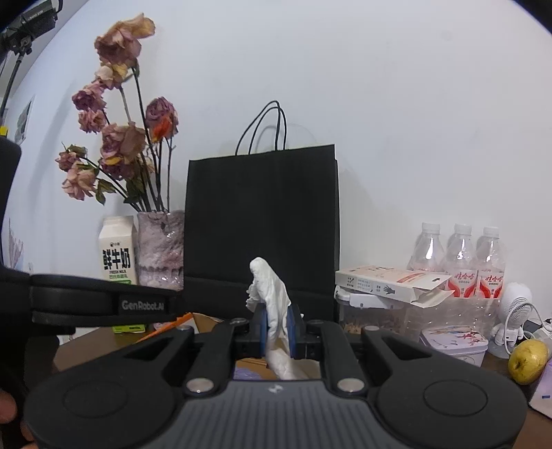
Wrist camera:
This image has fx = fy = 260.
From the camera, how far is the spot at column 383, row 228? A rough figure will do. 42 centimeters or so.
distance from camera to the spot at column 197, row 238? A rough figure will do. Its depth is about 41 centimeters.
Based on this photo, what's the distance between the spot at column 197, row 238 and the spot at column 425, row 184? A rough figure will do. Somewhere around 40 centimeters.
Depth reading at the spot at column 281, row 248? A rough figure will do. Somewhere near 36 centimeters.
